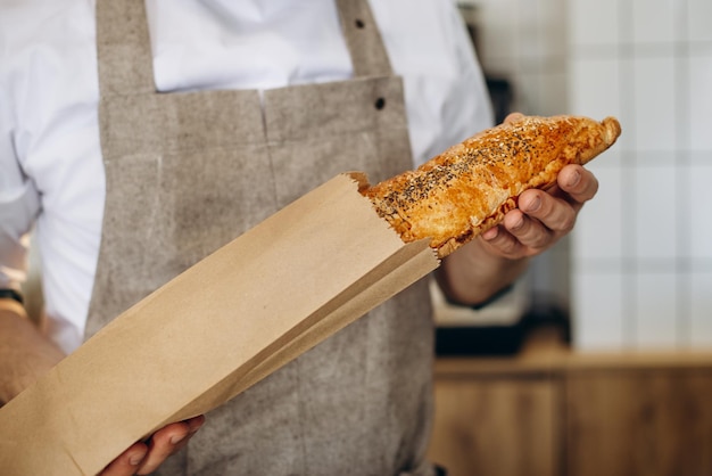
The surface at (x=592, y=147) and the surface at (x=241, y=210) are 1 foot apart.
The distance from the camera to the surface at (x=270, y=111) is 4 feet.
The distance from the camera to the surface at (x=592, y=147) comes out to 4 feet.
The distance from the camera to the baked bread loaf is 4 feet.
